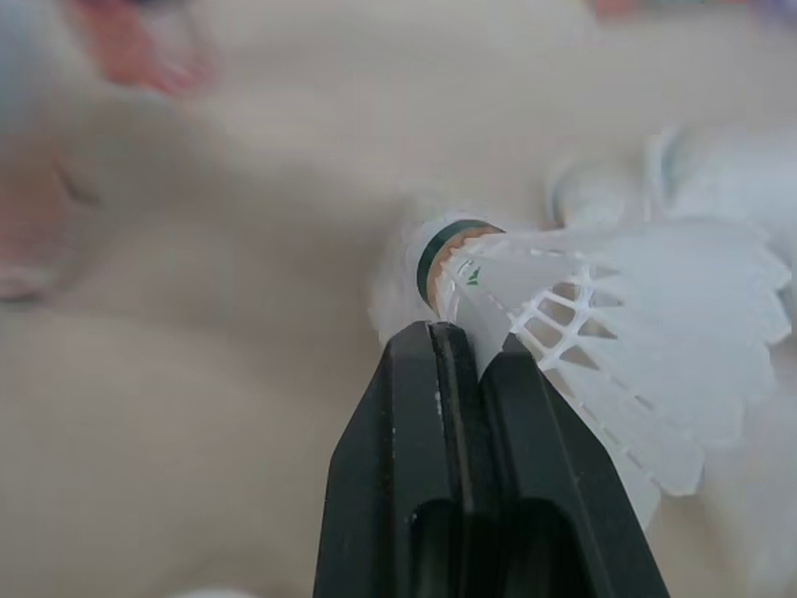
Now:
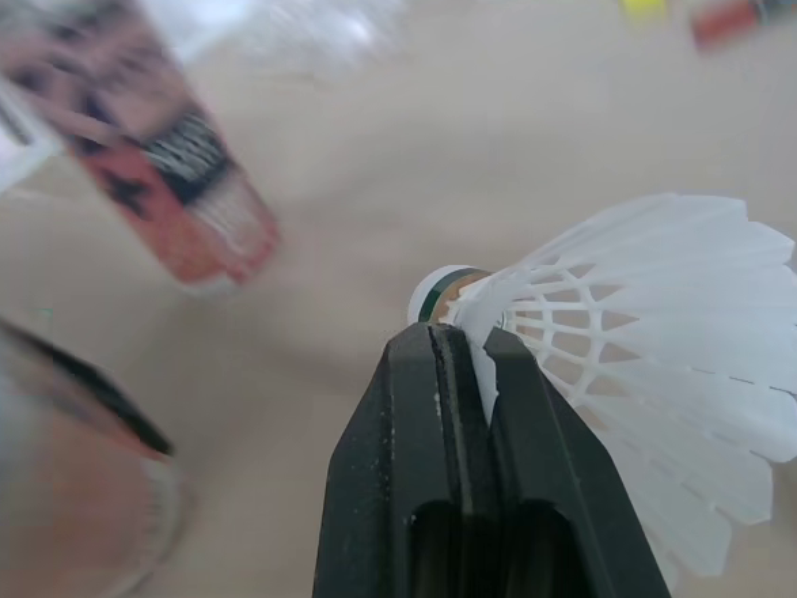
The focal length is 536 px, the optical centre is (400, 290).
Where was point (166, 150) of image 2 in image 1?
out of view
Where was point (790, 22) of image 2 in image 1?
[661, 14]
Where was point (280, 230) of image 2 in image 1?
[210, 69]
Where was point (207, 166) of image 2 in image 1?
out of view
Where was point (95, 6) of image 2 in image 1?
out of view
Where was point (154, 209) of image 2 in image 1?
[98, 3]
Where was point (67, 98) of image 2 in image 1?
out of view
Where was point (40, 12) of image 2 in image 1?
out of view
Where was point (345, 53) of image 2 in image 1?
out of view
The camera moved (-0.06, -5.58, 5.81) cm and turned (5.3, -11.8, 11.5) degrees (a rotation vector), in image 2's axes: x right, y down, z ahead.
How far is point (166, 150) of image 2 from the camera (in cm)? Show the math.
Same point in image 1: out of view, so can't triangulate
Depth ≈ 24.8 cm
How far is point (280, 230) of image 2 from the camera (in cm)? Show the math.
Same point in image 1: (210, 69)
Lens distortion: small
With the camera's turn undone = (210, 69) rotated by (-5.3, 11.8, -11.5) degrees = (299, 163)
Parallax in y = 163 - 230 = -67 px
Pixels from centre = 163 - 290 = -127 px
Depth = (focal length * move down - pixels from centre * move ahead) / parallax = (536 * (-5.58) - (-127) * 5.81) / (-67) = (-2990.88 - (-737.87)) / (-67) = -2253.01 / (-67) = 33.6 cm
